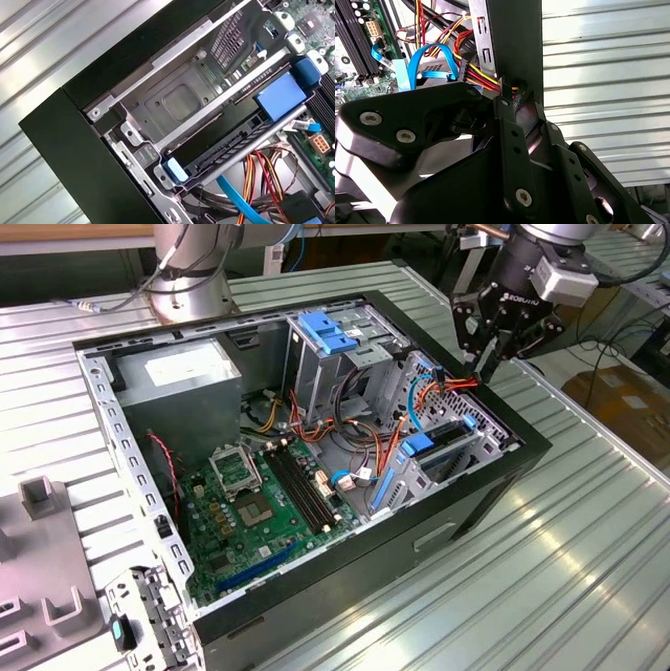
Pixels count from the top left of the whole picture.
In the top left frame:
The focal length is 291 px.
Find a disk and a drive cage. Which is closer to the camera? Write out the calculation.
Disk: pixel (235, 148), depth ≈ 20.1 cm
Drive cage: pixel (176, 100), depth ≈ 34.6 cm
Compare the depths: 20.1 < 34.6
Answer: disk
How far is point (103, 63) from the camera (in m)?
0.17
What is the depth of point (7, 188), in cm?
36.2
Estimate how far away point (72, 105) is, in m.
0.18
